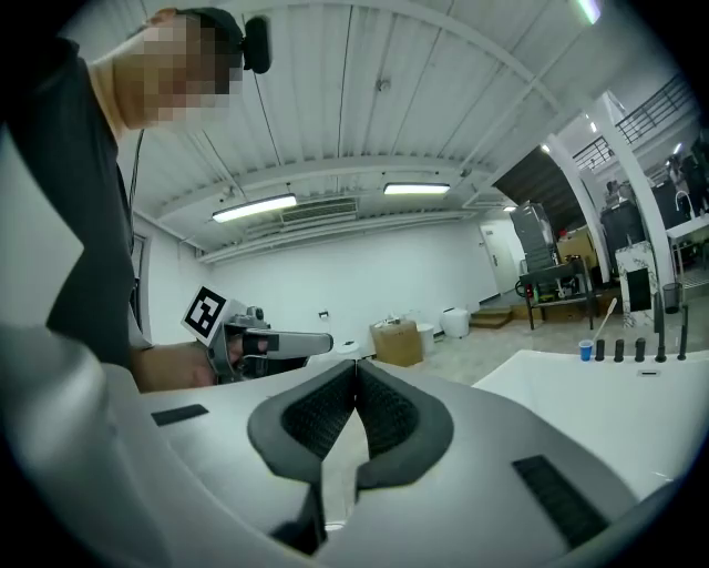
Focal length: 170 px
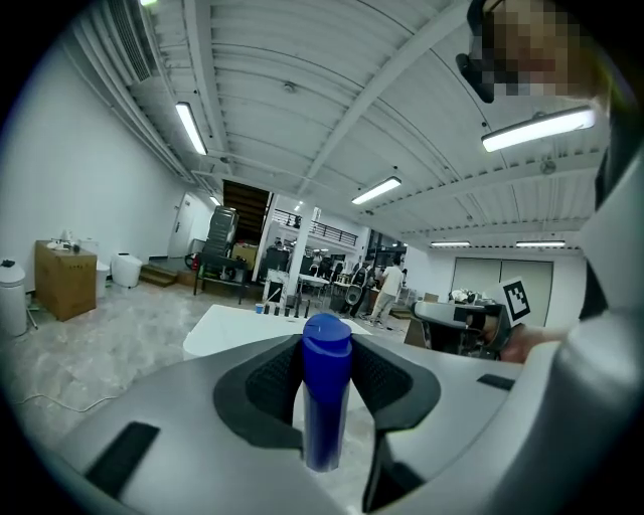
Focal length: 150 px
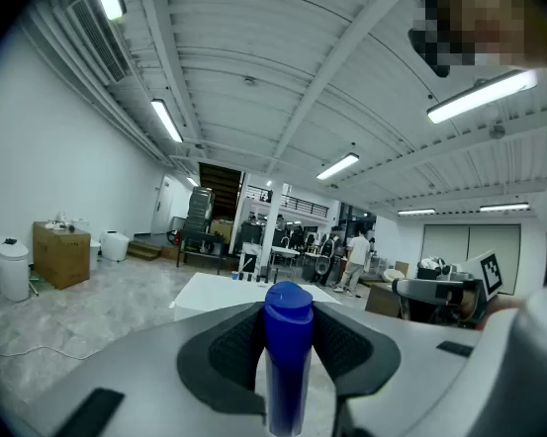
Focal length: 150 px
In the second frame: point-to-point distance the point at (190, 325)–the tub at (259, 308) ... 1.2 m.
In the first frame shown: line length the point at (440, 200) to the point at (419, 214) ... 0.8 m.
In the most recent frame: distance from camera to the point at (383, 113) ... 1.4 m.
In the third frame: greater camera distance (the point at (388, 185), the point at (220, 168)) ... The point at (220, 168).
